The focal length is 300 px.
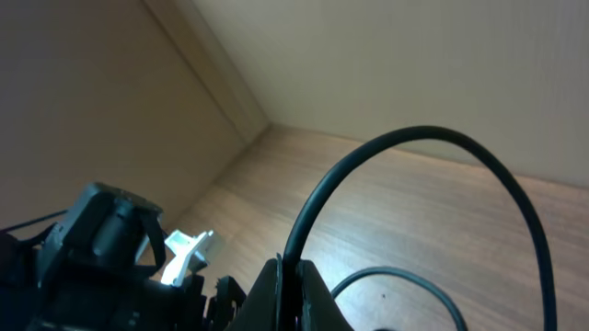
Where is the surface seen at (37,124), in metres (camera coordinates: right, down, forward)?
(-0.564, -0.089, 0.656)

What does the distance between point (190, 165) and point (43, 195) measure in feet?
1.138

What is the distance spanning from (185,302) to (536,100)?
0.489 metres

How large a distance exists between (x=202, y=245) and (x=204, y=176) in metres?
0.587

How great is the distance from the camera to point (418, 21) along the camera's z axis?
0.419 m

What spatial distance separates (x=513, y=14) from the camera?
338 mm

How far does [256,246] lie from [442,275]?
0.375 meters

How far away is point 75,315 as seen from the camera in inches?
8.90

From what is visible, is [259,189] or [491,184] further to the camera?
[259,189]

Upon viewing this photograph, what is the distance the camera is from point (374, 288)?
1.585 feet

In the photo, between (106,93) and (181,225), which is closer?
(106,93)

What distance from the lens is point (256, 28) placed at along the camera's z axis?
66.6cm

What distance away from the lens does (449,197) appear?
1.742 ft

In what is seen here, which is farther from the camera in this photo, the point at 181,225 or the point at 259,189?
the point at 181,225

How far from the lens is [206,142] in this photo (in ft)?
2.932

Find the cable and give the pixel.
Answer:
(416, 138)

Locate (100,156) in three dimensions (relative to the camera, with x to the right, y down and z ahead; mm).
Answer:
(-476, -19, 740)

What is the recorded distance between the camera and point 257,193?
2.602 feet
